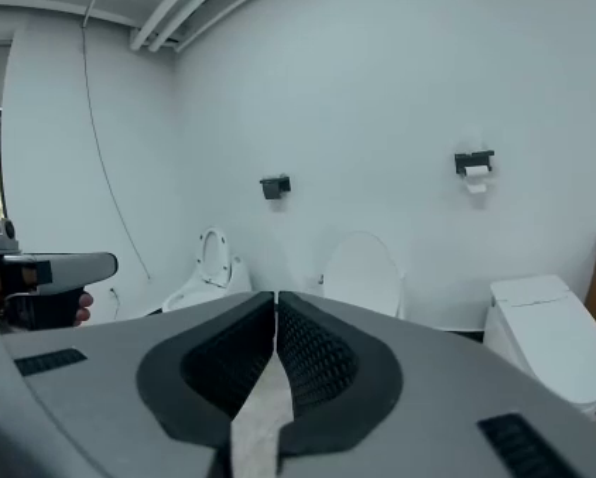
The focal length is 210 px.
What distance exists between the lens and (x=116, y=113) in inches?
47.20

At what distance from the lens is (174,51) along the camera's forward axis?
1.451 m

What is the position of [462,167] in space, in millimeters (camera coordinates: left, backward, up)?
(-759, -825, 284)

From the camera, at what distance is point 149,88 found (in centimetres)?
136.3

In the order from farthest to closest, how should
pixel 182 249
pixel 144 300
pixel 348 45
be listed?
pixel 182 249 > pixel 144 300 > pixel 348 45

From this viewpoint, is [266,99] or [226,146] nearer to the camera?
[266,99]

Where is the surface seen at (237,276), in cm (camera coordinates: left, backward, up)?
(40.5, -146.0, -26.5)

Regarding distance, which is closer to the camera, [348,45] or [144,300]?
[348,45]

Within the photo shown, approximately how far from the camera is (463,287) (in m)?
1.049

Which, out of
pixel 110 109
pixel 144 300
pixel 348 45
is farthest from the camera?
pixel 144 300

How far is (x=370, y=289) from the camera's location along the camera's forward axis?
3.173ft

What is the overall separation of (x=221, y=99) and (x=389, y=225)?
1.516 meters

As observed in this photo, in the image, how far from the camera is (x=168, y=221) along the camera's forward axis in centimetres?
178.0

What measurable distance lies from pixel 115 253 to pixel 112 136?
0.963m

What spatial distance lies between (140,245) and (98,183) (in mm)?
625

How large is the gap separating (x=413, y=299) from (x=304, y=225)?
0.793m

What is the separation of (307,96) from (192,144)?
1216 millimetres

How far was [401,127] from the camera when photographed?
0.931 m

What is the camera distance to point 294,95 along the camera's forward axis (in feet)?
3.659

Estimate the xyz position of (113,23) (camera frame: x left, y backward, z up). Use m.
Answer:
(1.652, -0.873, 1.832)

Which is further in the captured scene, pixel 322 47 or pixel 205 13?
pixel 205 13

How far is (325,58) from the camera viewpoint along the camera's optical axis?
0.947 m

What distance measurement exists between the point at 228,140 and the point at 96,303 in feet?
5.528
